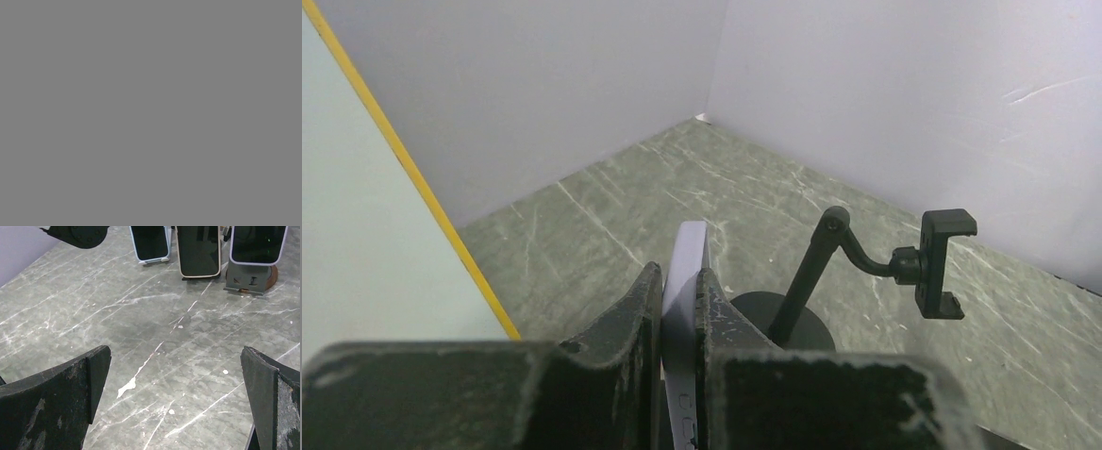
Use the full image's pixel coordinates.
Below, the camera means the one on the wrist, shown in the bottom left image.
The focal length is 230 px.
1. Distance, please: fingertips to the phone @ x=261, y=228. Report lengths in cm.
25.4 centimetres
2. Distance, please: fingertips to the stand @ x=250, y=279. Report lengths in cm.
28.1 centimetres
